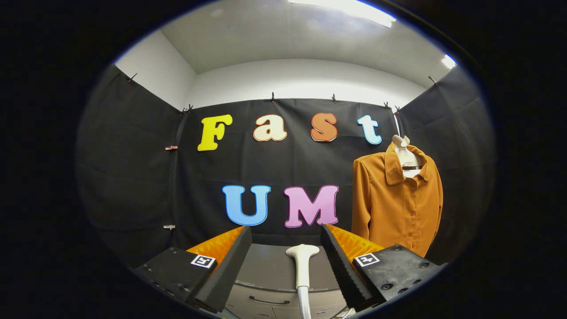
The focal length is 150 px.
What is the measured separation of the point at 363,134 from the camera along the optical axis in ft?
3.27

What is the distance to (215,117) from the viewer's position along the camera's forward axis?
104.2cm

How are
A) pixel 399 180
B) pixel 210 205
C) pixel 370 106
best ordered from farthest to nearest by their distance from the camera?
pixel 370 106, pixel 210 205, pixel 399 180

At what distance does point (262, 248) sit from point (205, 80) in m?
1.93

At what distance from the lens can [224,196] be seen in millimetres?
930

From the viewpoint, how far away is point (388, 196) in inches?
14.71

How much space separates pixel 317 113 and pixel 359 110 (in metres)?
0.40

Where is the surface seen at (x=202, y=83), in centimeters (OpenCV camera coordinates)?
(-99.4, -109.4, 122.0)

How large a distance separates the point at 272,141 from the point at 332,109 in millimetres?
576

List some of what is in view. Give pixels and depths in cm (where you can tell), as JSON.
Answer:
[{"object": "drawer handle", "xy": [266, 301]}, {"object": "orange-brown buttoned shirt", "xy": [396, 204], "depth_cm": 36.0}, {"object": "white hanger", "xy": [405, 153]}]

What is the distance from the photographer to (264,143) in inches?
39.47

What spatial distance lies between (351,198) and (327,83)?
1.21 m

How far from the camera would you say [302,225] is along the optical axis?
0.88 m

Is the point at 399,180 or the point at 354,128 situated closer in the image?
the point at 399,180

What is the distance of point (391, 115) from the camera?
41.29 inches

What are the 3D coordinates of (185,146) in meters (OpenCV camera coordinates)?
(-0.860, -0.184, 1.002)

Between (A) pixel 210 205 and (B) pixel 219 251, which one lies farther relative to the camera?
(A) pixel 210 205

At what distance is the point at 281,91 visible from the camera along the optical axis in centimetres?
113.5
